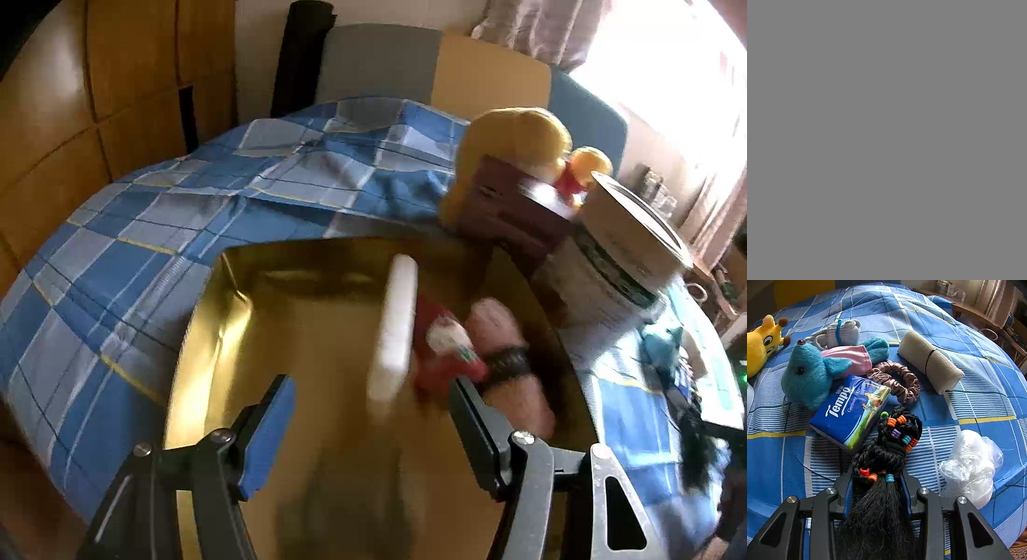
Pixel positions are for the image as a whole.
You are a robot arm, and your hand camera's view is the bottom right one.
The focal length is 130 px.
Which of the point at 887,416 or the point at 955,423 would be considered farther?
the point at 955,423

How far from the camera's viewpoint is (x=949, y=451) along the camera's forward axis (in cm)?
13.0

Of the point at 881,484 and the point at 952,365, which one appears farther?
the point at 952,365

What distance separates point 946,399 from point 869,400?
4.10 inches

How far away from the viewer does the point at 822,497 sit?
0.06 m

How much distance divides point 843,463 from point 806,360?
0.11 meters

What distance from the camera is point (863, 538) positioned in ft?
0.20

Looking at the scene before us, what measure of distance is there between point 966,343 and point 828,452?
14.16 inches

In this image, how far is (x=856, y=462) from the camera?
98 mm

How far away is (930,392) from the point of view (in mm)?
164

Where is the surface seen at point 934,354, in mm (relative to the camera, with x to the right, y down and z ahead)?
(59, -81, 141)

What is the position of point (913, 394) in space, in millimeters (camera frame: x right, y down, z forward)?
(29, -28, 143)

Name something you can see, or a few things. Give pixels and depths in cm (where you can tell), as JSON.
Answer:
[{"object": "blue plush", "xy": [811, 374], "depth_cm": 11.1}, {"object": "crumpled clear plastic bag", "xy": [970, 465]}, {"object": "yellow plush", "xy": [752, 346]}, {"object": "beige roll", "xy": [932, 362], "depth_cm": 14.6}, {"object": "Tempo tissue pack", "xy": [850, 411], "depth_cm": 11.5}, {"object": "brown scrunchie", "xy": [897, 381]}]

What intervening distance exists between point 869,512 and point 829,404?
0.10 m

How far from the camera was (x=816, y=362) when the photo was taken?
0.11m

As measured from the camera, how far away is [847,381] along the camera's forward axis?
13.2 cm

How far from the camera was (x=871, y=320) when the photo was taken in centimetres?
24.5
